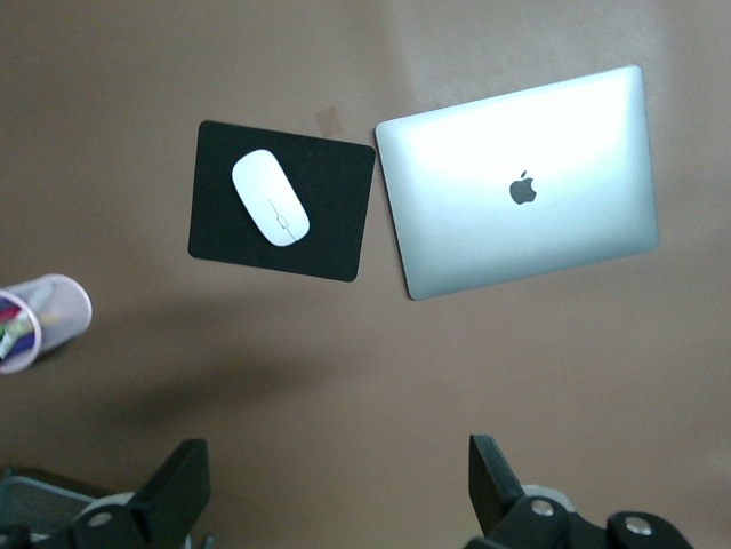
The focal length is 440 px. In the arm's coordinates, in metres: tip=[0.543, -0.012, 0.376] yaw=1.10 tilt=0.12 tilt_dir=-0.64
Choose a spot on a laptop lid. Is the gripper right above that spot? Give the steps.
Laptop lid: at (521, 183)
Where the gripper would land: (366, 266)
Error right in the image: about 0.180 m
Error up in the image: about 0.095 m
Image right, in the arm's axes = (cos(yaw), sin(yaw)) = (cos(1.10), sin(1.10)) = (0.454, 0.891)
Image up, in the arm's axes = (-sin(yaw), cos(yaw)) = (-0.891, 0.454)
Move = error right * image right + error up * image up = 0.180 * (0.454, 0.891) + 0.095 * (-0.891, 0.454) = (-0.003, 0.204) m
New position = tip + move = (0.543, -0.012) + (-0.003, 0.204) = (0.540, 0.192) m
Length of the move = sqrt((-0.003)^2 + 0.204^2) = 0.204 m
Lined up (within 0.02 m)? 0.204 >= 0.02, so no
